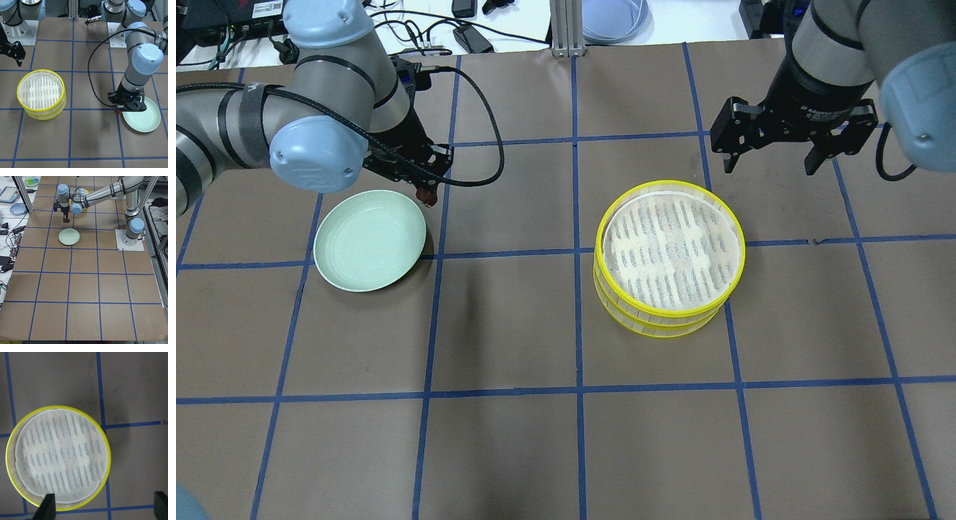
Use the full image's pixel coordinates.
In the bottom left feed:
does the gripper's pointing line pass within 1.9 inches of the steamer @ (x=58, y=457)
no
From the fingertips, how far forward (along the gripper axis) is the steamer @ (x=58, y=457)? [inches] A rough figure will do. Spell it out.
nine inches
